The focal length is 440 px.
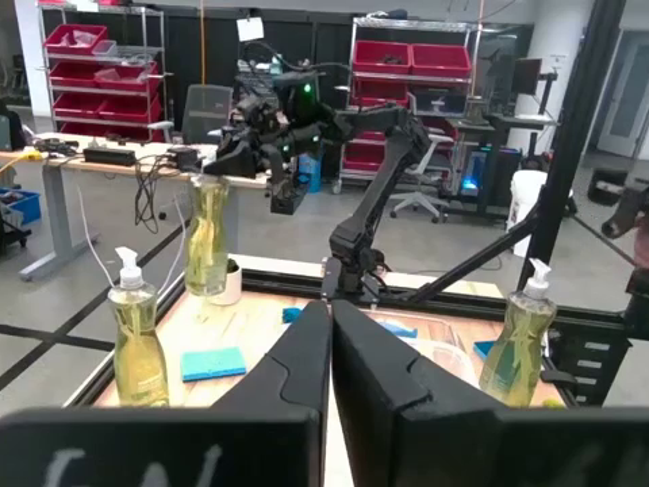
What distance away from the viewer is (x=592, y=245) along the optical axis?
12.470ft

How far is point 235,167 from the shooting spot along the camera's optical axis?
2.201 ft

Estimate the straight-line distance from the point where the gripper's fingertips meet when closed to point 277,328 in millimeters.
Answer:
767

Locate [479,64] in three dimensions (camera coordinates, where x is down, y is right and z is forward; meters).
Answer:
(-1.693, 1.452, 4.253)

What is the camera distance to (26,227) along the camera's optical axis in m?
3.079

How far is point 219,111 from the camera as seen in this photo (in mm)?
3474

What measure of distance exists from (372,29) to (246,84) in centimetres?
428.2

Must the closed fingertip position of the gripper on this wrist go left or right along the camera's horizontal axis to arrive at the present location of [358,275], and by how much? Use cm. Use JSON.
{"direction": "right", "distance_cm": 6.9}

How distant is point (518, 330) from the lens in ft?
2.084

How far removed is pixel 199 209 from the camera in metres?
0.682

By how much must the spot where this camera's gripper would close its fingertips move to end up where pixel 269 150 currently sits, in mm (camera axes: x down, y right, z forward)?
(-160, -85, 548)

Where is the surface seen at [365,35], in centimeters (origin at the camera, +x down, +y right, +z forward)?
(-210.5, 40.9, 448.7)

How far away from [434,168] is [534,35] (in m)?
1.442

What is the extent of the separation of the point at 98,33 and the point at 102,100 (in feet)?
2.287

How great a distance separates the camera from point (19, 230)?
9.456 ft

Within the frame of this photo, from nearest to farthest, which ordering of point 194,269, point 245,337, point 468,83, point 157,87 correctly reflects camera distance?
point 194,269, point 245,337, point 468,83, point 157,87

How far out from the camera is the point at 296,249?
322.3 cm

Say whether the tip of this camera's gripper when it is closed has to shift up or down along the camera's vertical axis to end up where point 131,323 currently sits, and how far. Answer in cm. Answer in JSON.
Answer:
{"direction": "down", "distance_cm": 8.4}

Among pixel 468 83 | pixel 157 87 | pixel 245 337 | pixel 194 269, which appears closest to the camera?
pixel 194 269

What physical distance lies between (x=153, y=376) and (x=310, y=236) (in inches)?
115.71

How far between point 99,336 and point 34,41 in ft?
14.667

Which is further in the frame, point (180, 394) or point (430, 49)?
point (430, 49)

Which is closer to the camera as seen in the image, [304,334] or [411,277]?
[304,334]

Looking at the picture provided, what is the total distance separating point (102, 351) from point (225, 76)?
147.64 inches

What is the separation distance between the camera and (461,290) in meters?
1.047

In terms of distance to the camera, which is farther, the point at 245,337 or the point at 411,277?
the point at 411,277

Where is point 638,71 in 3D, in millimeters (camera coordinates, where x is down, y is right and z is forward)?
(-1995, 3621, 5328)
